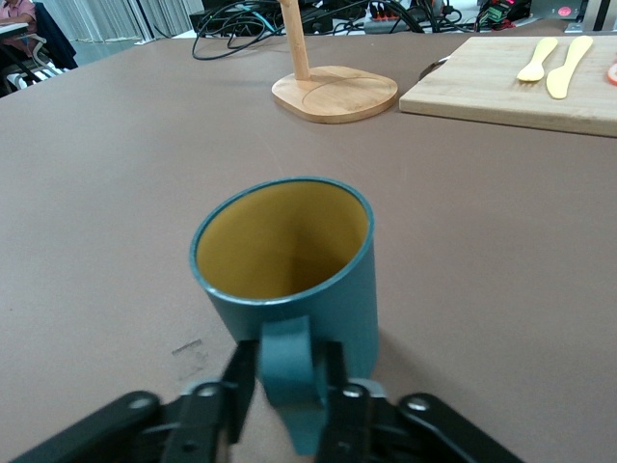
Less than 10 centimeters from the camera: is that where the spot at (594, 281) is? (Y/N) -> N.
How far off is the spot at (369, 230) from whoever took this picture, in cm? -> 14.8 centimeters.
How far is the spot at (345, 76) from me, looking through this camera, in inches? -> Roughly 21.8 inches.
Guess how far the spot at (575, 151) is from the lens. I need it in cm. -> About 33.0 centimeters from the camera.
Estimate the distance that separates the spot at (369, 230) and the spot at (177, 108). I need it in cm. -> Estimated: 57.2 centimeters.
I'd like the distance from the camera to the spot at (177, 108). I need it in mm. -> 620 millimeters.
